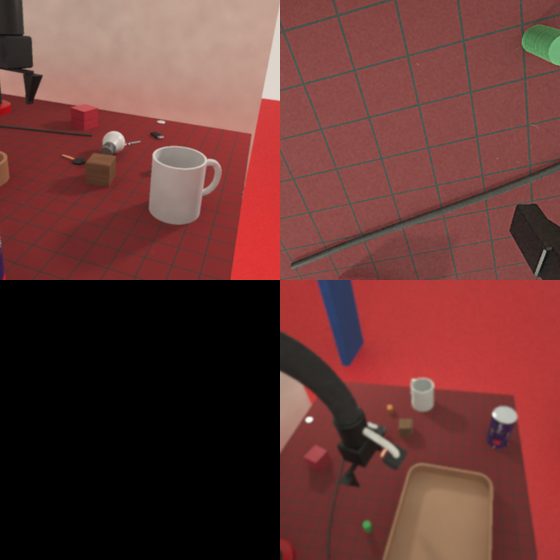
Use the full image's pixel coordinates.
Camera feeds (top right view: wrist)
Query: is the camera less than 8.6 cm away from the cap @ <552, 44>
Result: no
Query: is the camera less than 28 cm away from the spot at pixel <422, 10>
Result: yes
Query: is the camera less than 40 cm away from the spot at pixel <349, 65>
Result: yes
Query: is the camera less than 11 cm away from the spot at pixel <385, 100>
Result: no
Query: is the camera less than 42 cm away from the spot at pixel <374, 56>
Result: yes
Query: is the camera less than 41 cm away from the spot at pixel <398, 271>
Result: yes
